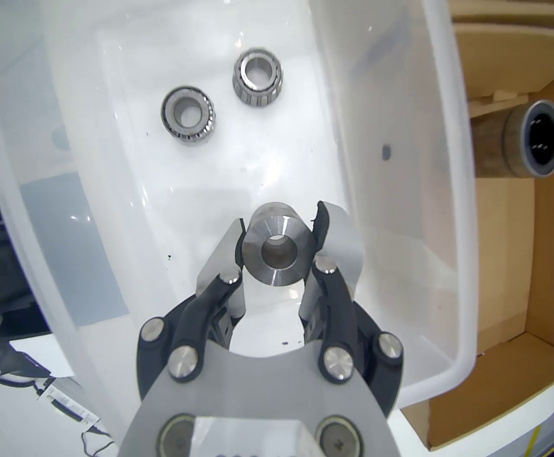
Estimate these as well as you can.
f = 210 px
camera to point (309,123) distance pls about 168 mm
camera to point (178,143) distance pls about 163 mm
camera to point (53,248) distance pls about 169 mm
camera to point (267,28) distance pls about 154 mm
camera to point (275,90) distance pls about 153 mm
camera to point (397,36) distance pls about 93 mm
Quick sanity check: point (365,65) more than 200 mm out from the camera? no
